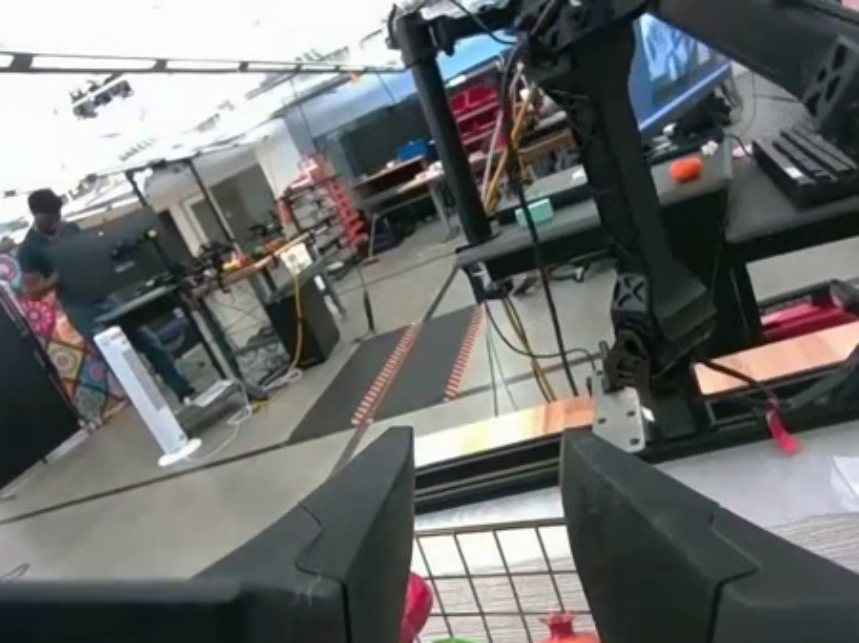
Wrist camera view: which way, up or down, to aim the gripper at the basket at 527,575?
Down.

Which way is the basket at 527,575 from the gripper, left or right?
Right.

Does the TCP fall short of the basket at 527,575 after 20 inches along its heading?
Nope.

